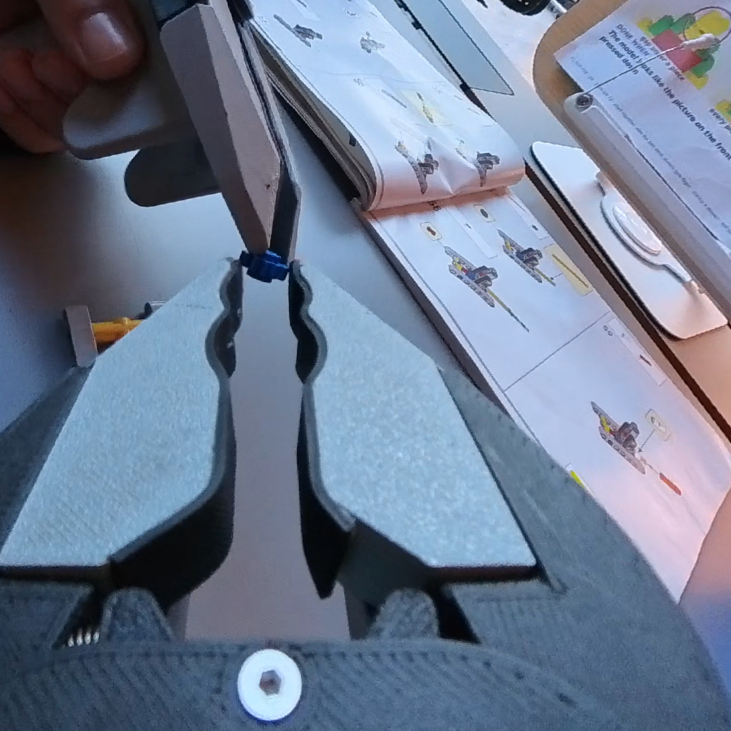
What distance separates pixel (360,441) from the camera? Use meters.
0.084 meters

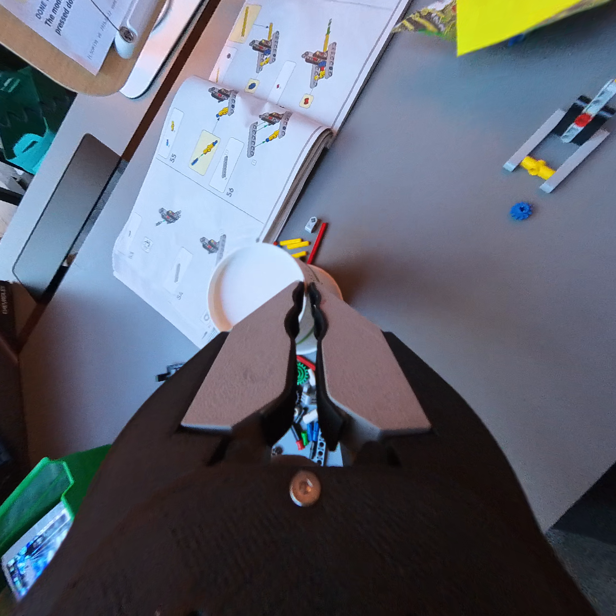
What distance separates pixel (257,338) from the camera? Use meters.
0.092 meters

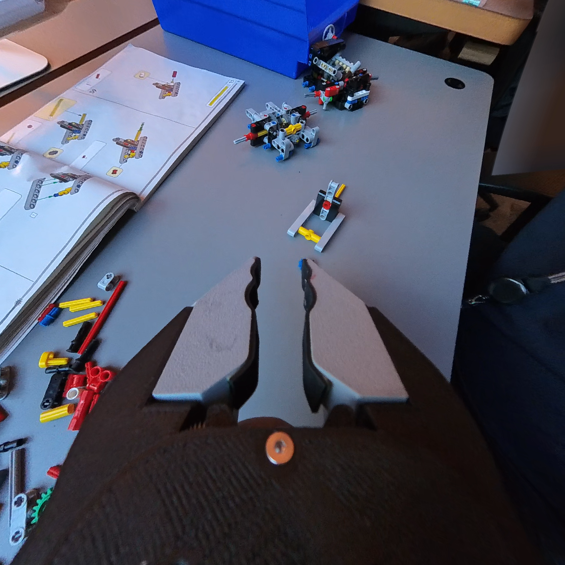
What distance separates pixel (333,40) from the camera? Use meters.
0.338 meters

